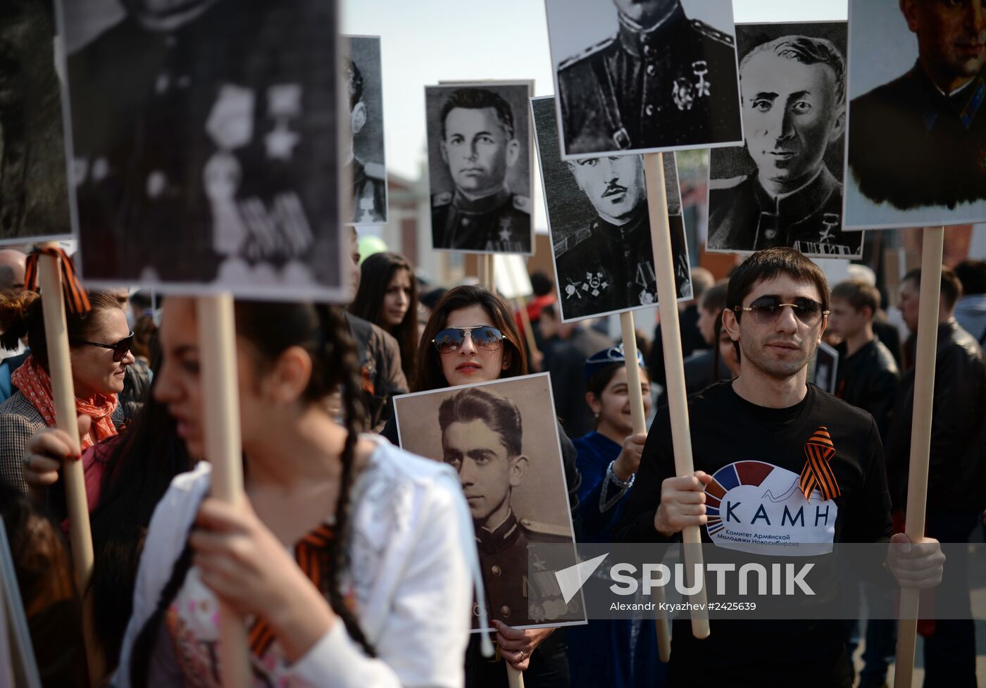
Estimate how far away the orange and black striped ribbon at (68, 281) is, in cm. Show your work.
Edge pixels: (25, 266), (90, 302)
Physical span: about 21.5 cm
Span in pixels = sqrt((90 - 25)^2 + (302 - 266)^2) = 74 px
Focal length: about 920 px
Distance from the camera = focal length * physical span / span in pixels = 920 * 21.5 / 74 = 267.3 cm
